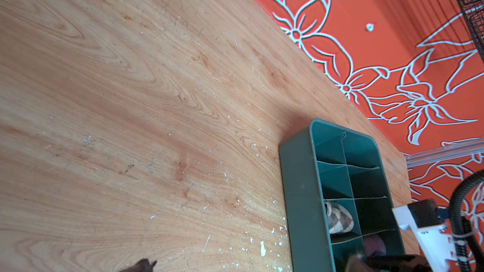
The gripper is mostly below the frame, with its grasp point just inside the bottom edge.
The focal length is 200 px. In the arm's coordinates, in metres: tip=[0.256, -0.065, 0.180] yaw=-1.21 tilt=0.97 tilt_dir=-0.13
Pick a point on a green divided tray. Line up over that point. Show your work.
Green divided tray: at (303, 200)
Going straight down, the gripper lands at: (161, 250)
Error right in the image ≈ 0.194 m
Error up in the image ≈ 0.061 m
Image right, in the arm's axes = (cos(yaw), sin(yaw)) = (cos(-1.21), sin(-1.21)) = (0.353, -0.936)
Image up, in the arm's axes = (-sin(yaw), cos(yaw)) = (0.936, 0.353)
Move = error right × image right + error up × image up = 0.194 × (0.353, -0.936) + 0.061 × (0.936, 0.353) = (0.126, -0.160) m
New position = tip + move = (0.256, -0.065) + (0.126, -0.160) = (0.382, -0.225) m
Length of the move = √(0.126² + (-0.160)²) = 0.204 m
Lined up before moving (within 0.02 m)? 0.204 ≥ 0.02, so no
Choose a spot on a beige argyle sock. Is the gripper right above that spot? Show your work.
Beige argyle sock: at (339, 221)
Going straight down, the gripper lands at: (161, 250)
Error right in the image ≈ 0.253 m
Error up in the image ≈ 0.033 m
Image right, in the arm's axes = (cos(yaw), sin(yaw)) = (cos(-1.21), sin(-1.21)) = (0.353, -0.936)
Image up, in the arm's axes = (-sin(yaw), cos(yaw)) = (0.936, 0.353)
Move = error right × image right + error up × image up = 0.253 × (0.353, -0.936) + 0.033 × (0.936, 0.353) = (0.120, -0.225) m
New position = tip + move = (0.256, -0.065) + (0.120, -0.225) = (0.376, -0.290) m
Length of the move = √(0.120² + (-0.225)²) = 0.255 m
Lined up (within 0.02 m)? 0.255 ≥ 0.02, so no
